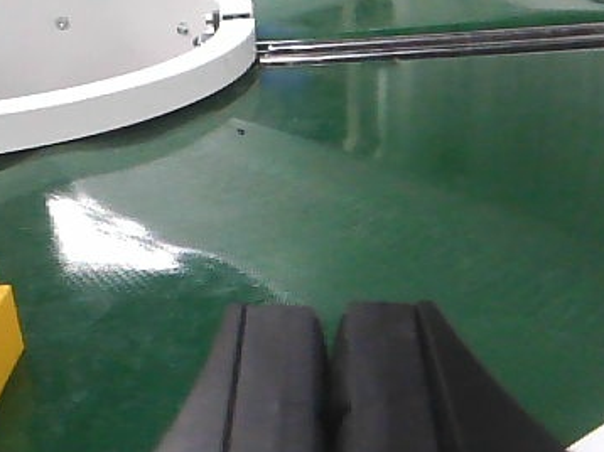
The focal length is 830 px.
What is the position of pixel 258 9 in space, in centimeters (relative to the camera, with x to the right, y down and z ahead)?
(-6.1, -30.7, 116.2)

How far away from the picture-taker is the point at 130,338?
440mm

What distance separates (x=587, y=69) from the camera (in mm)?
815

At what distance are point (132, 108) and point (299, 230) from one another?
247 millimetres

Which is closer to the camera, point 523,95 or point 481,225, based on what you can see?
point 481,225

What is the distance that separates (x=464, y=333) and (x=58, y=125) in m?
0.40

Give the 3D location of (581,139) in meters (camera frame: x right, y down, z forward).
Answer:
(0.220, -0.068, 0.650)

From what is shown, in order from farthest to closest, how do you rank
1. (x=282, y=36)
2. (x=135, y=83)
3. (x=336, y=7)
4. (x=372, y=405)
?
(x=336, y=7) > (x=282, y=36) > (x=135, y=83) > (x=372, y=405)

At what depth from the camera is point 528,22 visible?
1008 millimetres

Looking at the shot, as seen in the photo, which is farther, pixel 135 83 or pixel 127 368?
pixel 135 83

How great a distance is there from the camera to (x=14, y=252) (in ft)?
1.75

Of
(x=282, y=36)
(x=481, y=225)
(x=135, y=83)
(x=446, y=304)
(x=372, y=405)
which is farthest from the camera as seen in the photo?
(x=282, y=36)

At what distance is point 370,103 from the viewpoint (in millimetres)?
755

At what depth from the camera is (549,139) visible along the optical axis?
2.147ft

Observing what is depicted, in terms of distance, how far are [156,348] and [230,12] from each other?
23.98 inches

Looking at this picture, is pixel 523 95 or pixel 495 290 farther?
pixel 523 95

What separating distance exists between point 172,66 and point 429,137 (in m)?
0.25

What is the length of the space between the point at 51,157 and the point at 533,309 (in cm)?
40.7

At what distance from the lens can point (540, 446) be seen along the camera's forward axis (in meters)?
0.09

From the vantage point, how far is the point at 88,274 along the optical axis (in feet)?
1.65

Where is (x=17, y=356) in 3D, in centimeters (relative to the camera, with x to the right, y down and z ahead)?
(-13.8, 6.3, 42.3)

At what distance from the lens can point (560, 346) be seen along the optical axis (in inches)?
16.08

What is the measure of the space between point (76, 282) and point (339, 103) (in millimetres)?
344
